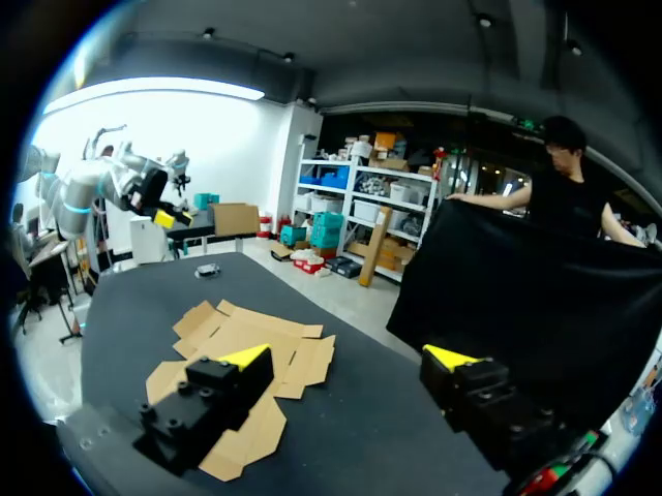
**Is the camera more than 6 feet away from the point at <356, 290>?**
yes

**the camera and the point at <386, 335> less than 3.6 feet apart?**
no

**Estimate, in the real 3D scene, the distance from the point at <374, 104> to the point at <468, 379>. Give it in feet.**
12.0 feet

